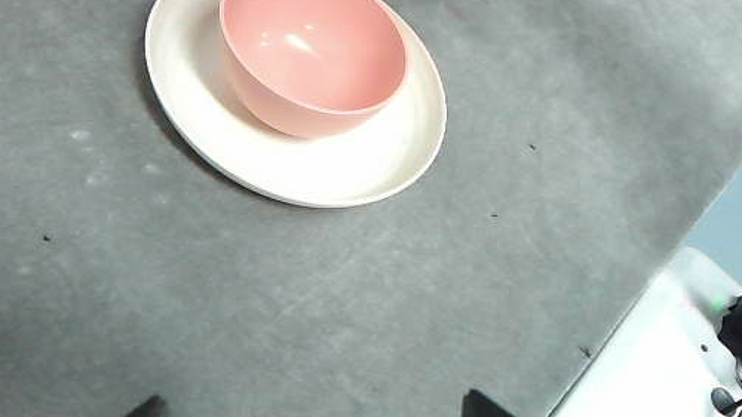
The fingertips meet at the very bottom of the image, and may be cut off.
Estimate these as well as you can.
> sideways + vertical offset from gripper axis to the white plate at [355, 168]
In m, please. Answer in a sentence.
Aligning the claw with the white plate at [355, 168] in the gripper's frame takes 0.023 m right and 0.031 m down.
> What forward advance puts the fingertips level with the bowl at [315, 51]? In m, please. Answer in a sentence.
The along-axis distance from the fingertips to the bowl at [315, 51] works out to 0.383 m.
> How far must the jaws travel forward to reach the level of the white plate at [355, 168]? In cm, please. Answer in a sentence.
The gripper's remaining advance to be level with the white plate at [355, 168] is 32.4 cm.
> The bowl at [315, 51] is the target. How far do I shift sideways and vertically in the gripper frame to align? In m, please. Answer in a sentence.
In the tool frame, pointing the fingers straight at the bowl at [315, 51] calls for a shift of 0.003 m left and 0.038 m up.
